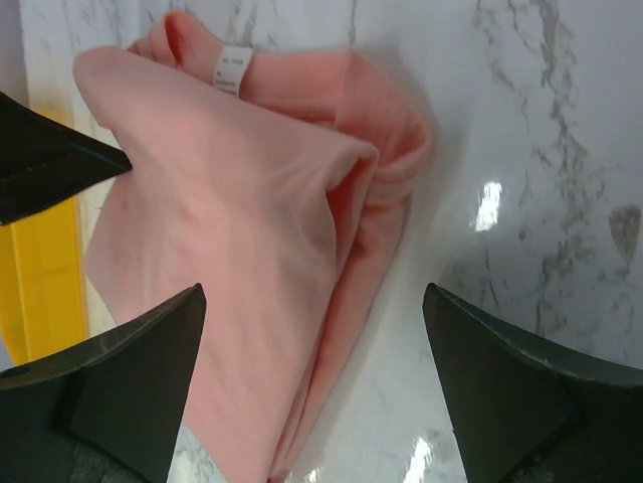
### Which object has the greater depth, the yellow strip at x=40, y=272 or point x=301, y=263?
yellow strip at x=40, y=272

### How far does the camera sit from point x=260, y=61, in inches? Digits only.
7.7

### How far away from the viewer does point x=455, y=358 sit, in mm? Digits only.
119

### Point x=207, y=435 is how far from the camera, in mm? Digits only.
231

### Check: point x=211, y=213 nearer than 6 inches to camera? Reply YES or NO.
NO.

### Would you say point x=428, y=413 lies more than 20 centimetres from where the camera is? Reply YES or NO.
NO.

